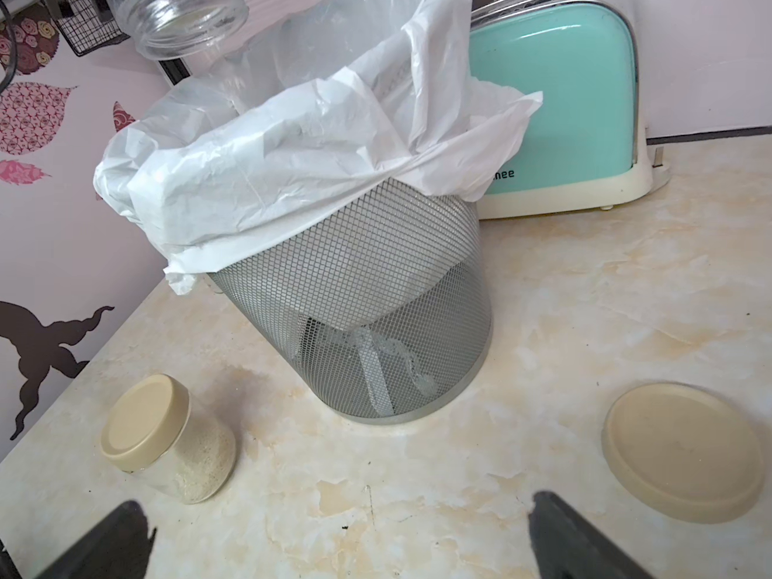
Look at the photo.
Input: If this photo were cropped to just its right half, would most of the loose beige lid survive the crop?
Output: yes
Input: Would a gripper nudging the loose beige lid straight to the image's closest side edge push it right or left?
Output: right
